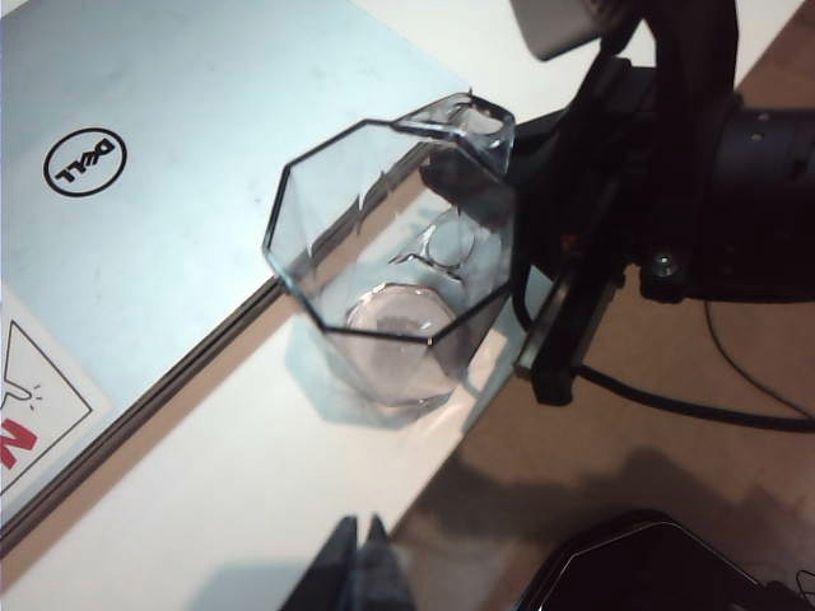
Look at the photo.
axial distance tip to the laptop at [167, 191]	20 centimetres
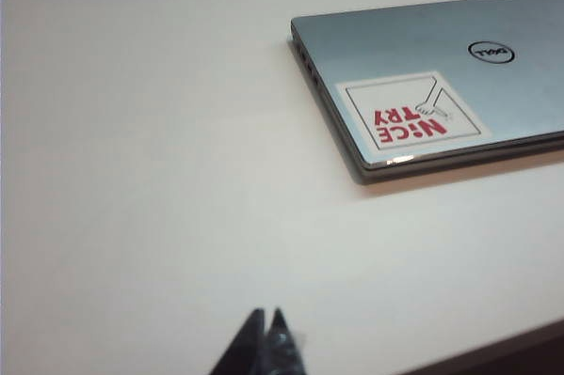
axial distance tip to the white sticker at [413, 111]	23 centimetres
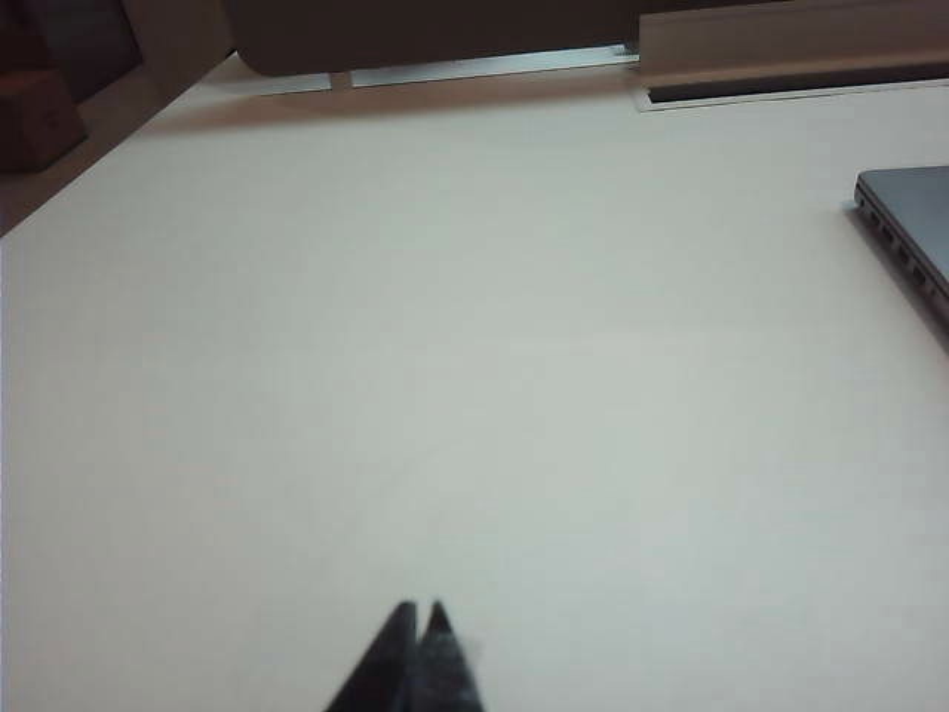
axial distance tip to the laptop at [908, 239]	27 centimetres
